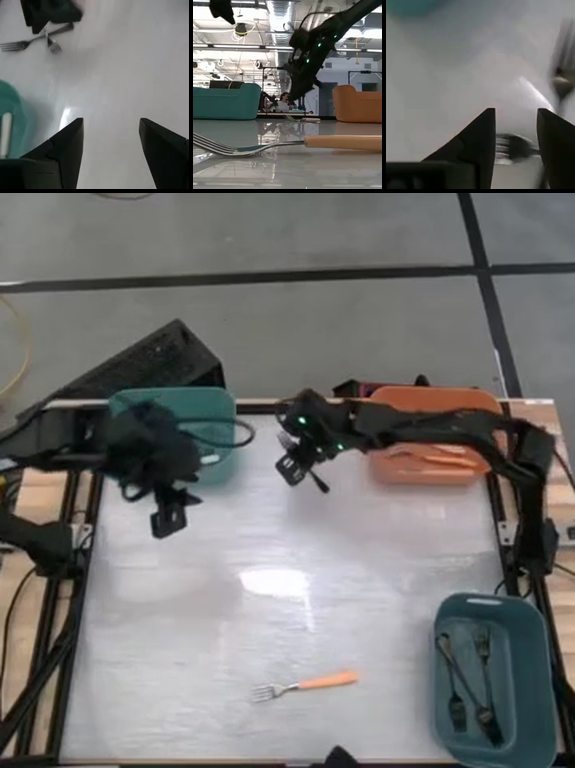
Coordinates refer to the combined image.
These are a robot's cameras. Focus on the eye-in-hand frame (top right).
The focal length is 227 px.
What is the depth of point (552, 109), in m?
0.184
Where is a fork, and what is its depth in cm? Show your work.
Position in the image: (510, 144)
Edge pixels: (516, 135), (516, 162)
Size in the image = 162 − 135 = 27 px
Real size ≈ 2.1 cm
Distance = focal length × real size ÷ size in the image = 227 × 2.1 ÷ 27 = 17.7 cm
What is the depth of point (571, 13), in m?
0.200
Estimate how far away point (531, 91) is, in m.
0.189
